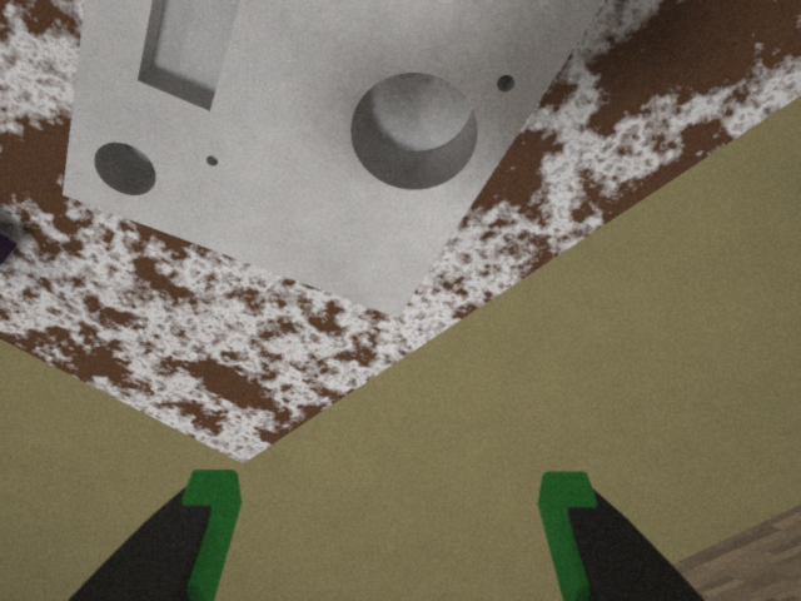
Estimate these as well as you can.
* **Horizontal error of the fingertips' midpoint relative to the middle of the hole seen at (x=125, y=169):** 11.3 centimetres
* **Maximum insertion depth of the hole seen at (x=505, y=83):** 1.1 centimetres
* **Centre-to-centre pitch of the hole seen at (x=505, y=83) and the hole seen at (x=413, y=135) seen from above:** 3.8 centimetres
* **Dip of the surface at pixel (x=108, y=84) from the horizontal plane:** 0°
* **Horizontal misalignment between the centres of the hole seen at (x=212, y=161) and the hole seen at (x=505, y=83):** 11.5 centimetres
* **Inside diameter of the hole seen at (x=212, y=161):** 0.4 centimetres
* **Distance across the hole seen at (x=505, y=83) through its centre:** 0.6 centimetres
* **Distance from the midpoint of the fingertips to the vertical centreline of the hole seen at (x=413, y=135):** 1.0 centimetres
